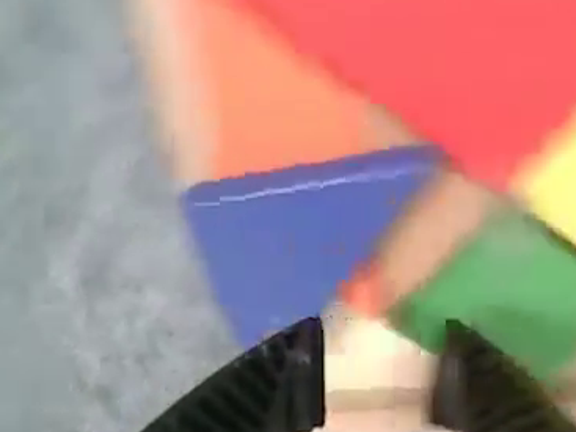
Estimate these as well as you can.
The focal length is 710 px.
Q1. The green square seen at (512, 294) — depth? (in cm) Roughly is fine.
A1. About 14 cm.

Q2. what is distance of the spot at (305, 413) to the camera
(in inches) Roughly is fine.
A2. About 5 in.

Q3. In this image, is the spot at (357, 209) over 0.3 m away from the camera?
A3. No.

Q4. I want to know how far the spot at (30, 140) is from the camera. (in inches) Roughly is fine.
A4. About 6 in.

